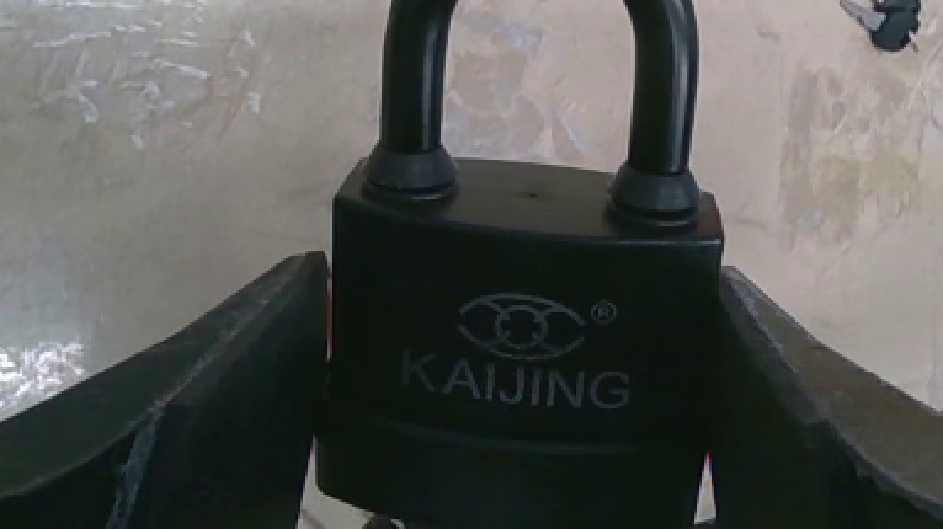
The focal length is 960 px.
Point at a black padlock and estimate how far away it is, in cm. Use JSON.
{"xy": [525, 323], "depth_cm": 12.2}
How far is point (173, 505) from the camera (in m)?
0.084
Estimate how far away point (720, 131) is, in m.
0.383
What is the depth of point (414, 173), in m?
0.126
